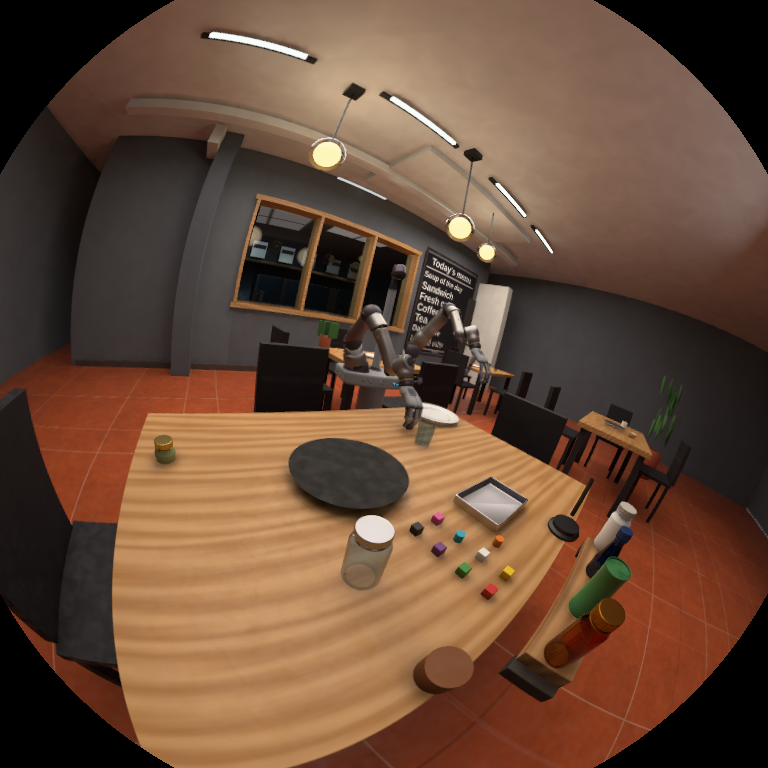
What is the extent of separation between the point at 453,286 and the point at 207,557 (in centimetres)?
633.1

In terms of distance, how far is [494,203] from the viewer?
3.057 meters

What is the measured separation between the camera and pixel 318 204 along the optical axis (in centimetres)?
342.6

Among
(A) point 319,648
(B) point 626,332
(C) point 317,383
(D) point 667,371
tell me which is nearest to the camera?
(A) point 319,648

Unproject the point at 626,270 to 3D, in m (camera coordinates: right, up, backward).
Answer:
(4.580, 2.144, -3.138)

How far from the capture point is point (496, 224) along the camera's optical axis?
3700 millimetres

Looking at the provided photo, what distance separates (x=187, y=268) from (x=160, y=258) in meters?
0.648

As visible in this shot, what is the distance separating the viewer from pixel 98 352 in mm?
2116

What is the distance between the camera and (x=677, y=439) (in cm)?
316.2

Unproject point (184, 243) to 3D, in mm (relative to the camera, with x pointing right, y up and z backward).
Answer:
(-2720, 1915, -2505)

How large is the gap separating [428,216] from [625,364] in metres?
5.612

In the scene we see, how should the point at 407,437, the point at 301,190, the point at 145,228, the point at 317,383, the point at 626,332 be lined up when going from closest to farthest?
the point at 407,437, the point at 317,383, the point at 145,228, the point at 301,190, the point at 626,332

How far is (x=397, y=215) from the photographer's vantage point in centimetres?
429.7

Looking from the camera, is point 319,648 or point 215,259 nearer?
point 319,648

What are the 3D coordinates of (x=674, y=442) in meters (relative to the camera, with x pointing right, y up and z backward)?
(6.585, -1.326, -3.220)

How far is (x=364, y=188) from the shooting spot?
363.6 cm

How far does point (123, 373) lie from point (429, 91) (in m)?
4.676

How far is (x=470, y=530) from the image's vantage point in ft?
1.765

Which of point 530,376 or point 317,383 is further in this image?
point 530,376

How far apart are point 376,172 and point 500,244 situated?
10.798ft

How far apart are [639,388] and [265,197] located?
8.232 meters

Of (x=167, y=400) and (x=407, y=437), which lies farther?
(x=167, y=400)

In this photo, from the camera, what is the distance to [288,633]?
0.764 ft
